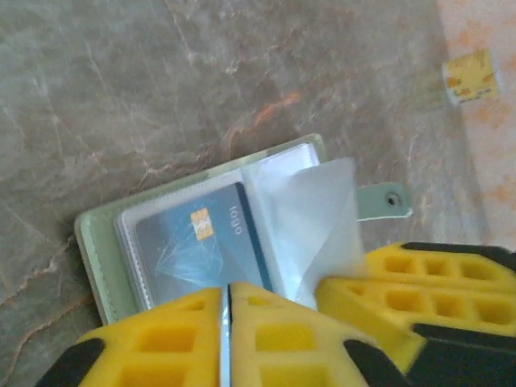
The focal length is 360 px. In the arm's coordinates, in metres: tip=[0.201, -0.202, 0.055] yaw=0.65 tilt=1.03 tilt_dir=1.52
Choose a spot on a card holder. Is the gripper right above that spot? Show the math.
Card holder: pixel (97, 259)
Going straight down, the gripper lands at: (144, 294)
Offset right in the picture ≈ -0.016 m
Offset up in the picture ≈ 0.011 m
Picture right, in the arm's axes = (cos(yaw), sin(yaw)) = (cos(0.65), sin(0.65)) = (0.796, 0.605)
Picture up, in the arm's axes = (-sin(yaw), cos(yaw)) = (-0.605, 0.796)
Move = offset right × picture right + offset up × picture up = -0.016 × (0.796, 0.605) + 0.011 × (-0.605, 0.796) = (-0.019, -0.001) m
New position = tip + move = (0.201, -0.202) + (-0.019, -0.001) = (0.182, -0.203) m
Length of the move = √((-0.019)² + (-0.001)²) = 0.019 m
Lined up (within 0.02 m)? 0.019 < 0.02, so yes
